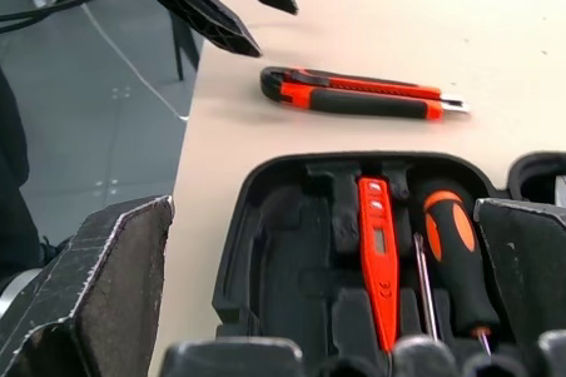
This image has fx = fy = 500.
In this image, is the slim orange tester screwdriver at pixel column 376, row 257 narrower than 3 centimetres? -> yes
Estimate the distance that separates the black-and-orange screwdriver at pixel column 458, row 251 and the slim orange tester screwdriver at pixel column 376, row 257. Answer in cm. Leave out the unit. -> 4.1
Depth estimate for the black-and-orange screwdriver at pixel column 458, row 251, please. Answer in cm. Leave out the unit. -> 24.8
